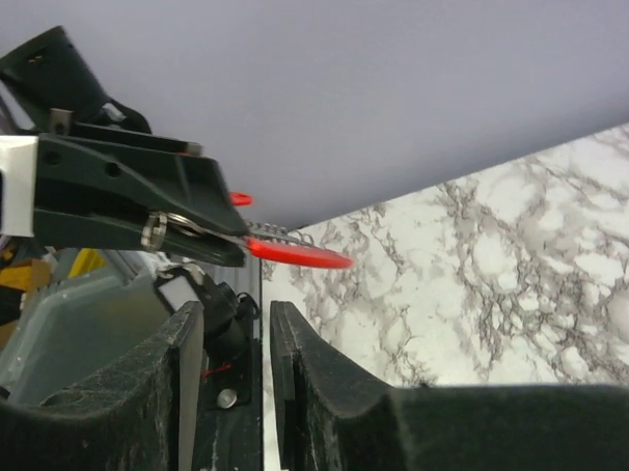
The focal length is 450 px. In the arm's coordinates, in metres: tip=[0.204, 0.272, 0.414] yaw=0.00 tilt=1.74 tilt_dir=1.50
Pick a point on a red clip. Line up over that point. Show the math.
Red clip: at (293, 254)
Spot straight below the gripper: below the picture
Offset right in the picture ≈ 0.010 m
Offset up in the picture ≈ 0.068 m
Picture right, in the arm's axes = (cos(yaw), sin(yaw)) = (cos(0.00), sin(0.00)) = (1.000, 0.000)
Picture up, in the arm's axes = (-sin(yaw), cos(yaw)) = (0.000, 1.000)
Move = offset right * picture right + offset up * picture up = 0.010 * (1.000, 0.000) + 0.068 * (0.000, 1.000) = (0.010, 0.068) m
New position = tip + move = (0.204, 0.272) + (0.010, 0.068) = (0.214, 0.340) m
Distance to move = sqrt(0.010^2 + 0.068^2) = 0.069 m
Lined up before the move (within 0.02 m)? 0.069 >= 0.02, so no
